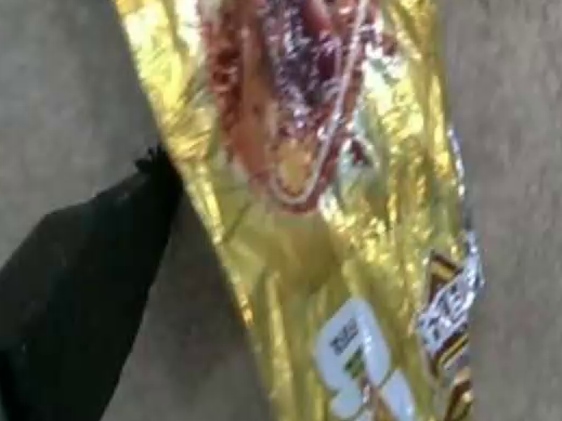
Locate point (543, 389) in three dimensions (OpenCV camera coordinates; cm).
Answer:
(7.1, 3.7, 13.6)

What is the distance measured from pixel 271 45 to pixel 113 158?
0.118 feet

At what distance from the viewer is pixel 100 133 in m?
0.11

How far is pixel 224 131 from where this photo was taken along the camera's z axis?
10.3 cm

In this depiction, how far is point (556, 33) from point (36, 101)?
0.411 feet

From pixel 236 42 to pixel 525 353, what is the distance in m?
0.10

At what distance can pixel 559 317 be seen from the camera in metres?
0.14

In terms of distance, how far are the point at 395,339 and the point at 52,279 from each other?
0.07 m

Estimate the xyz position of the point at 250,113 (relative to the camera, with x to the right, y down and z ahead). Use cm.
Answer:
(-0.5, -1.4, 10.4)

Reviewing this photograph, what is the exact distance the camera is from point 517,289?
0.437 feet

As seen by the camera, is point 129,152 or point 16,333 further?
point 129,152

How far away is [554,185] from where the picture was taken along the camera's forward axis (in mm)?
135

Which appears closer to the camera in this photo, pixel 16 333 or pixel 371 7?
pixel 16 333

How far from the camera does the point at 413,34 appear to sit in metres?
0.11

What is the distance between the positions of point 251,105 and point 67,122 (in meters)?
0.04

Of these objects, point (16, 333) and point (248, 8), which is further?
point (248, 8)

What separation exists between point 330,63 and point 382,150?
0.02m

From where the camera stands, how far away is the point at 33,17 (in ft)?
0.35

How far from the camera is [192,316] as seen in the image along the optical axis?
0.400 feet

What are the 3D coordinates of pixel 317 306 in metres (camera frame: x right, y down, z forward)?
(0.008, 0.015, 0.108)

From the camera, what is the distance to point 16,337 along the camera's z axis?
0.08m
